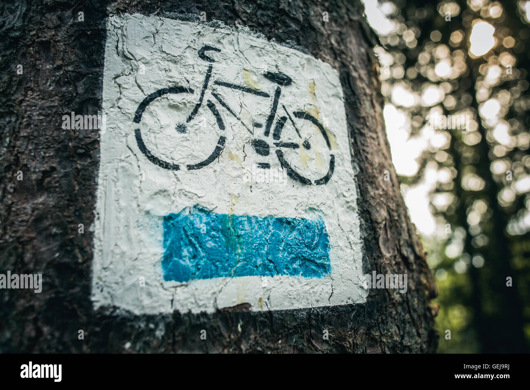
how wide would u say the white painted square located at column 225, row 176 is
Approx. 18.6 centimeters.
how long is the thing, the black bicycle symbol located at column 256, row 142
Approx. 14.3 centimeters.
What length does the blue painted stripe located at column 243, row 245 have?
Approx. 10.9 centimeters.
